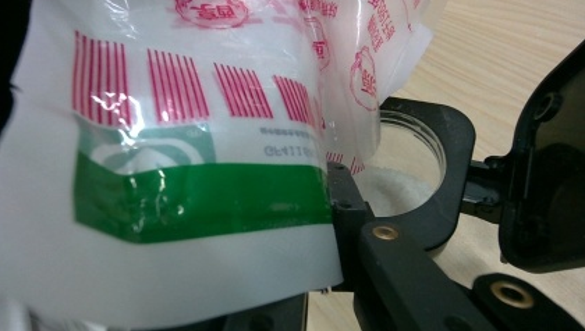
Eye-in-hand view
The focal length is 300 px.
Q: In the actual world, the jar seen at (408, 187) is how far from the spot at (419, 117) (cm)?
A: Straight line: 8.0 cm.
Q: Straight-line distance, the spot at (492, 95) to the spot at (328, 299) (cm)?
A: approx 19.9 cm
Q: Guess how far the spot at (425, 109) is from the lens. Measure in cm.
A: Looks like 14.2 cm.
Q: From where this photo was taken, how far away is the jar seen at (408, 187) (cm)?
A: Roughly 20.9 cm.
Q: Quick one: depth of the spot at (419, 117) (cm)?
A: Looks like 14.1 cm.
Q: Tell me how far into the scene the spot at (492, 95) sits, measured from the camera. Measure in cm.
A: 23.5 cm.
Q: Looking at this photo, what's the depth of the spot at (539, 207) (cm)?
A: I'd estimate 9.2 cm.
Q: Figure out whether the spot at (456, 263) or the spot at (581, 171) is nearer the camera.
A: the spot at (581, 171)
